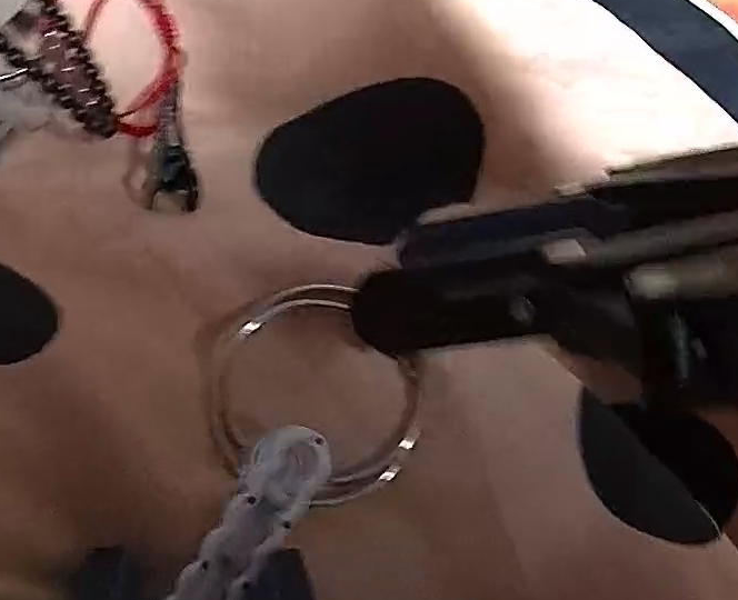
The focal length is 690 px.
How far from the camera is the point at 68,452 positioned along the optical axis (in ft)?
0.336

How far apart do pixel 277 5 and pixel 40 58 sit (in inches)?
3.57

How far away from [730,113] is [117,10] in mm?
270

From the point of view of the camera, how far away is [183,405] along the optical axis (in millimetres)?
131

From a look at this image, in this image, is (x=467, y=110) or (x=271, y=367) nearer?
(x=271, y=367)

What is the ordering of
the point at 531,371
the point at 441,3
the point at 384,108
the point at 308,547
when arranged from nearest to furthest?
the point at 308,547 < the point at 531,371 < the point at 384,108 < the point at 441,3

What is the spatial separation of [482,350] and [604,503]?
0.153 ft

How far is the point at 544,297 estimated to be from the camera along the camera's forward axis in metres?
0.119

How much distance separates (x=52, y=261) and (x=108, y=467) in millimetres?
51

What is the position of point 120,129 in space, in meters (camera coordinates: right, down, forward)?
(-0.067, -0.049, 0.177)

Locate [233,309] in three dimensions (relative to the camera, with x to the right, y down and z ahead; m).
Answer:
(-0.031, 0.002, 0.154)

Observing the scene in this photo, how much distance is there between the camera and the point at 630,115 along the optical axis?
0.270 meters

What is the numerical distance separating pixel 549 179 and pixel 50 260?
0.177 metres

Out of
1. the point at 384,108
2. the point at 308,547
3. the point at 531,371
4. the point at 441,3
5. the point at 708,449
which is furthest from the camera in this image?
the point at 441,3

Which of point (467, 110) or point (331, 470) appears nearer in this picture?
point (331, 470)

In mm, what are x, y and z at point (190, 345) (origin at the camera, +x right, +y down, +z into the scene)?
(-39, 10, 144)

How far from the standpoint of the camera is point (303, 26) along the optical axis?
0.728 ft

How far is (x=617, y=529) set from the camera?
0.145 m

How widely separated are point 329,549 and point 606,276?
0.233 ft

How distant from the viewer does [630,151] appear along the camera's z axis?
0.259 m

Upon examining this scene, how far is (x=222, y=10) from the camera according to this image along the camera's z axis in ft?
0.691

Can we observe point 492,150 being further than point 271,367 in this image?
Yes

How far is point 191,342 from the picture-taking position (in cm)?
14.5
